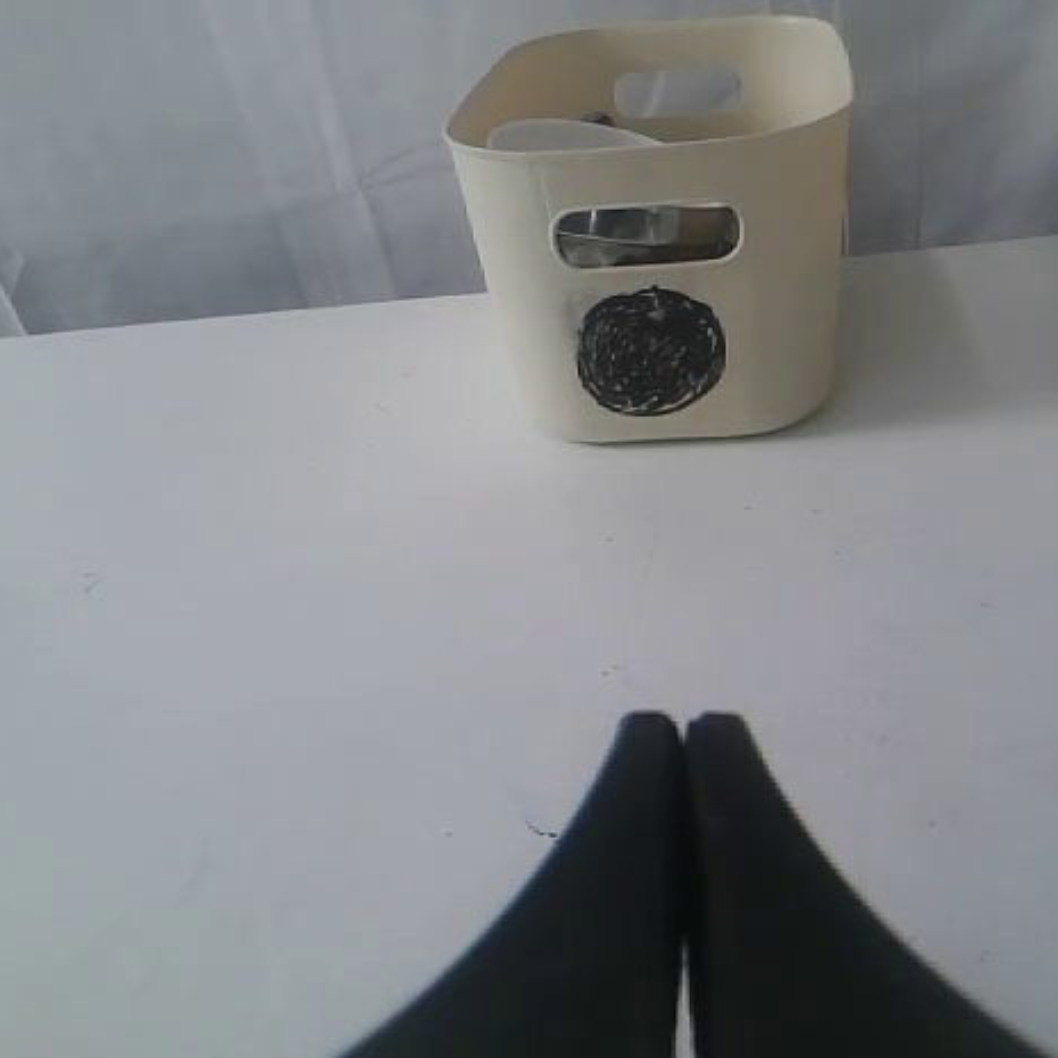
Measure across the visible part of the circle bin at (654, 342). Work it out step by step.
Real span ≈ 15.7 cm
Edge pixels: (478, 246), (843, 218)
Span in pixels = √((843 − 478)² + (246 − 218)²) = 366 px
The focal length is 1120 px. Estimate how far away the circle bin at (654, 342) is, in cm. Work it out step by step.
Distance from the camera = focal length × real span / span in pixels = 1120 × 15.7 / 366 = 48.0 cm
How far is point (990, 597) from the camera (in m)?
0.411
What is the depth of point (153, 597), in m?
0.463
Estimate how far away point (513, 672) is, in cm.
39.9
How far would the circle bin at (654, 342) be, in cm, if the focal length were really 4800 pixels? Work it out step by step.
Distance from the camera = focal length × real span / span in pixels = 4800 × 15.7 / 366 = 205.9 cm
